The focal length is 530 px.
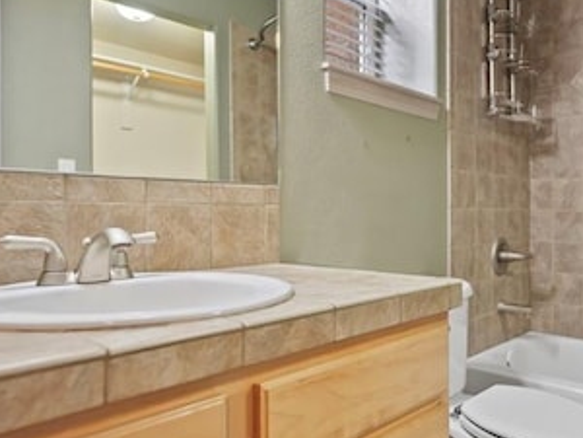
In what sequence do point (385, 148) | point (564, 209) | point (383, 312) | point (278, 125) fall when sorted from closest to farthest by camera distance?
point (383, 312)
point (278, 125)
point (385, 148)
point (564, 209)

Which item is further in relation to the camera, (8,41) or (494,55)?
(494,55)

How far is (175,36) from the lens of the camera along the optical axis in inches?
48.2

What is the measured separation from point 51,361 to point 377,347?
1.49ft

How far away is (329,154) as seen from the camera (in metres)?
1.52

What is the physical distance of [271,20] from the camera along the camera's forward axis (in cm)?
135

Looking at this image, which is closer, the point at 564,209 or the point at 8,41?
the point at 8,41

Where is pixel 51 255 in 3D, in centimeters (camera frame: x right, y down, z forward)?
(-39, 6, 97)

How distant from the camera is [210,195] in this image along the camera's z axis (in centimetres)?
125

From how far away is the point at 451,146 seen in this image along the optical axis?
202cm

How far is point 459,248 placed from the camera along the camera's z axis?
2.06m

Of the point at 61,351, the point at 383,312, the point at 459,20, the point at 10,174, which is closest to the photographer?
the point at 61,351

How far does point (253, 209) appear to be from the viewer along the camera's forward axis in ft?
4.33

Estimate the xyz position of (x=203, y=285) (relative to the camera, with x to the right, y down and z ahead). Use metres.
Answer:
(-0.16, 0.12, 1.05)

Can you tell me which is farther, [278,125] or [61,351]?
[278,125]

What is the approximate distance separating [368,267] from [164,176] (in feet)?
2.42

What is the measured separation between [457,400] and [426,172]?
2.72 feet

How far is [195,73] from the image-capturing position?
125 centimetres

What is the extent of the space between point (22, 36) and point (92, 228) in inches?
14.3

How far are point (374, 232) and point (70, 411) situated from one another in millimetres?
1258

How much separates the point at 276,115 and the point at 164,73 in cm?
29

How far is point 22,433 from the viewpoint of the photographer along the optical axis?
50cm

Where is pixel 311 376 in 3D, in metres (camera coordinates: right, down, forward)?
(0.03, 0.20, 0.70)
